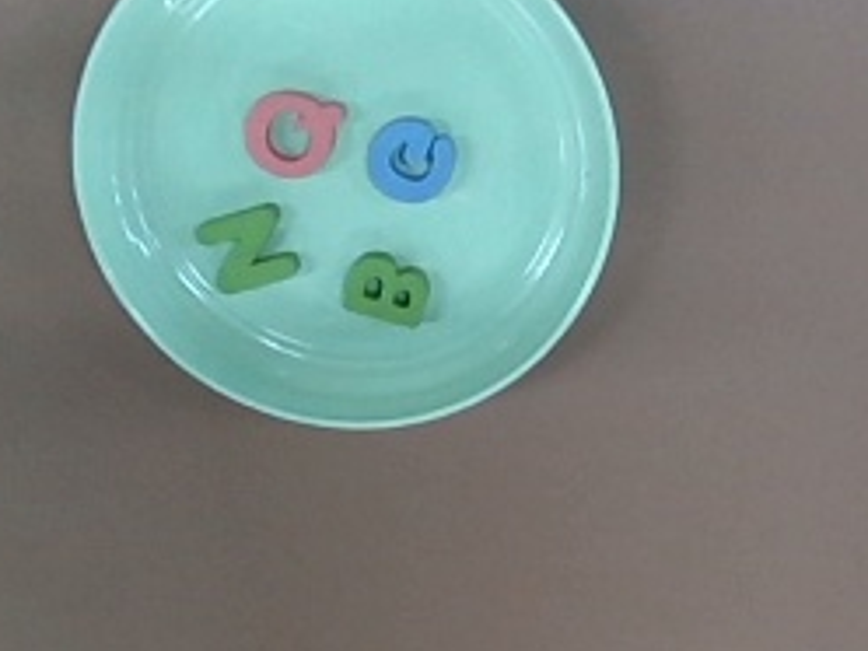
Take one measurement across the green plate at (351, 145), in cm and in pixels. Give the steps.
Actual span ≈ 19.6 cm
Opposite edges: (75, 161), (617, 161)
Apparent span = 617 − 75 = 542 px
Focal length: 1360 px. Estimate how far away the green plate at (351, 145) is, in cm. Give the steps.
Distance = focal length × actual span ÷ apparent span = 1360 × 19.6 ÷ 542 = 49.2 cm
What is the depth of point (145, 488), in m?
0.558
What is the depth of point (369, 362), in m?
0.536
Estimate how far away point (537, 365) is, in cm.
54.7
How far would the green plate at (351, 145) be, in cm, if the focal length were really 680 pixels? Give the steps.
Distance = focal length × actual span ÷ apparent span = 680 × 19.6 ÷ 542 = 24.6 cm
